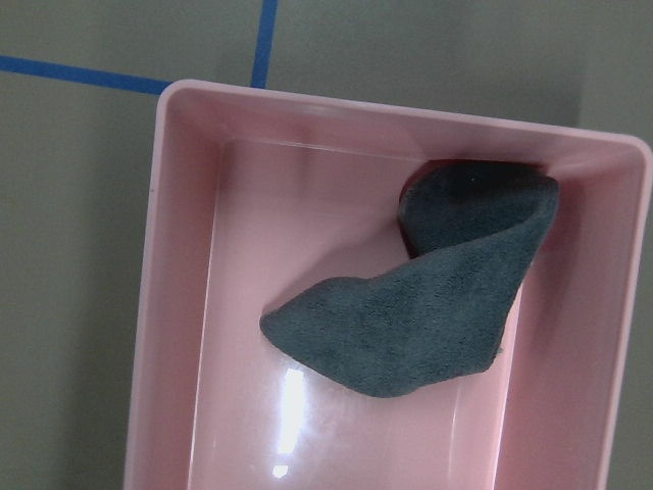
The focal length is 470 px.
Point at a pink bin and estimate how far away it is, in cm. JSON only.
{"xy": [275, 189], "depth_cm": 32.6}
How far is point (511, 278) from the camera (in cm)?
27.0
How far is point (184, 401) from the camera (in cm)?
31.1
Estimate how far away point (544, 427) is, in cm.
29.5
